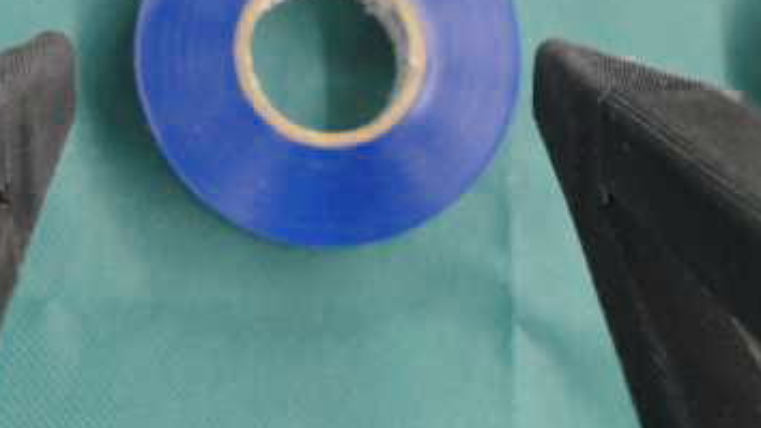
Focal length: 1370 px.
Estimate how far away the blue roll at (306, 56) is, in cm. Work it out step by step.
Actual size: about 7.3 cm
Edge pixels: (136, 56), (519, 56)
Size in pixels = 519 - 136 = 383 px
Depth = focal length * actual size / size in pixels = 1370 * 7.3 / 383 = 26.1 cm
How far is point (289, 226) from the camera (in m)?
0.253
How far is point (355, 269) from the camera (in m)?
0.270
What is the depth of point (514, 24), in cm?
26.4
